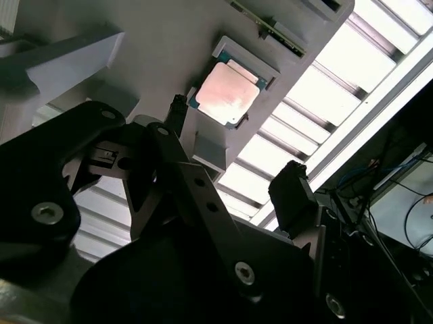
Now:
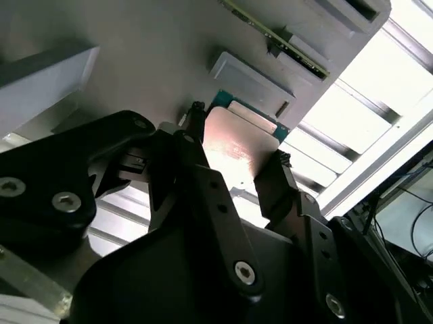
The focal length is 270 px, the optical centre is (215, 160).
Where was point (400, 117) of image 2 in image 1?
[367, 94]
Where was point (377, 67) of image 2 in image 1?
[347, 51]
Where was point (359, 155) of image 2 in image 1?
[336, 127]
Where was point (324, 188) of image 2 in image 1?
[308, 157]
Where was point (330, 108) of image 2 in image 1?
[310, 85]
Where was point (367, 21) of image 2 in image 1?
[333, 11]
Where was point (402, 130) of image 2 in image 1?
[370, 106]
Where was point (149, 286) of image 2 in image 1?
on the gripper
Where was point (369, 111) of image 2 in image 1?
[343, 89]
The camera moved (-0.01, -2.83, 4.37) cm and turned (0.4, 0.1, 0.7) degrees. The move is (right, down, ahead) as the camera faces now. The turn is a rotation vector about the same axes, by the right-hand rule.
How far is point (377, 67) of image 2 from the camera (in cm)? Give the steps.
Same point in image 1: (347, 51)
Lens distortion: small
Corrected for the turn = (347, 51) rotated by (-0.4, -0.1, -0.7) degrees = (345, 52)
Parallax in x = 345 − 377 = -32 px
Pixels from centre = 345 − 215 = 130 px
Depth = (focal length × move right − pixels from centre × move ahead) ÷ parallax = (270 × (-0.01) − 130 × 4.37) ÷ (-32) = (-2.7 − 568.1) ÷ (-32) = -570.8 ÷ (-32) = 17.8 cm
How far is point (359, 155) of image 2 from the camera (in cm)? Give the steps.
Same point in image 1: (336, 127)
Lens distortion: small
Corrected for the turn = (336, 127) rotated by (-0.4, -0.1, -0.7) degrees = (335, 127)
Parallax in y = 127 − 155 = -28 px
Pixels from centre = 127 − 160 = -33 px
Depth = (focal length × move down − pixels from centre × move ahead) ÷ parallax = (270 × (-2.83) − (-33) × 4.37) ÷ (-28) = (-764.1 − (-144.21)) ÷ (-28) = -619.89 ÷ (-28) = 22.1 cm
